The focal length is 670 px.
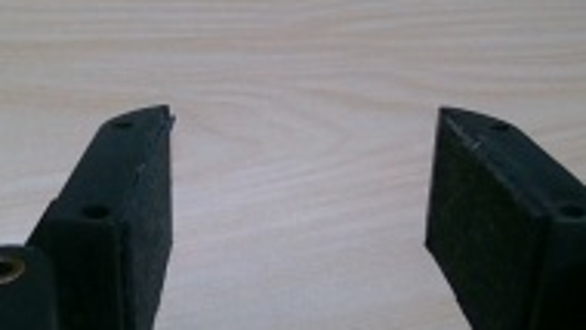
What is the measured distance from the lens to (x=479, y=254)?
0.096 m

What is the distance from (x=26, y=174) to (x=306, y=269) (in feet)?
0.318

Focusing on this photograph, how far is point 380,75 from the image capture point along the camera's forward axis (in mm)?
294

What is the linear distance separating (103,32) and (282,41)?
75mm

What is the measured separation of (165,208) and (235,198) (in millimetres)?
123

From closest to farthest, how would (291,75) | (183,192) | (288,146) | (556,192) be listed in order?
(556,192)
(183,192)
(288,146)
(291,75)

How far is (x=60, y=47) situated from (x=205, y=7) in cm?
6.7

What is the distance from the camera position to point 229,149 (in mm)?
244

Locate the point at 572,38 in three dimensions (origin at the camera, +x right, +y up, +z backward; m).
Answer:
(0.146, 0.066, -0.358)

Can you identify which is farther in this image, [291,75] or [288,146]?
[291,75]

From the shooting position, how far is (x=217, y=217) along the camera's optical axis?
0.739 feet

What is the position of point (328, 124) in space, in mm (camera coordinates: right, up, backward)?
(14, 16, -266)

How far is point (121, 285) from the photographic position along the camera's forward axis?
8.1 centimetres

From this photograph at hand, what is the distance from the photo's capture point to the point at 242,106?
0.258 meters

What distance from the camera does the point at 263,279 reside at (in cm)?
21.7

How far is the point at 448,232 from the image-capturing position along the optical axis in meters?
0.109

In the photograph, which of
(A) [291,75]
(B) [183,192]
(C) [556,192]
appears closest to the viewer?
(C) [556,192]

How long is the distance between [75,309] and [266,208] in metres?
0.154

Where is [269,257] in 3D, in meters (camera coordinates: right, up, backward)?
(-0.008, -0.031, -0.222)

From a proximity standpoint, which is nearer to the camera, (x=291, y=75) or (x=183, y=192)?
(x=183, y=192)

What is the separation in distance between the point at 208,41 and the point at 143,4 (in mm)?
32

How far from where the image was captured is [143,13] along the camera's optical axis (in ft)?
0.896
